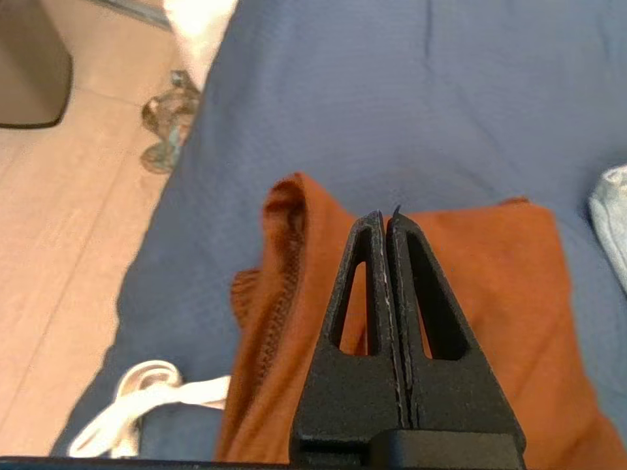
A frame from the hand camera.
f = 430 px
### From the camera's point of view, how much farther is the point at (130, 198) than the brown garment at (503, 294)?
About 70.6 centimeters further away.

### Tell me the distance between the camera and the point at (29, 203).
Depth: 88.9 centimeters.

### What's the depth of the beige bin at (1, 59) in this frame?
The depth is 80.2 centimeters.

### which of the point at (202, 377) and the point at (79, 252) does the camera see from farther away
Looks like the point at (79, 252).

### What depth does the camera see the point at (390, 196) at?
30.4 centimeters, roughly.

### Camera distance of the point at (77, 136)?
It's roughly 95.4 centimeters from the lens.

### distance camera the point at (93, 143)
Roughly 95.2 centimeters.

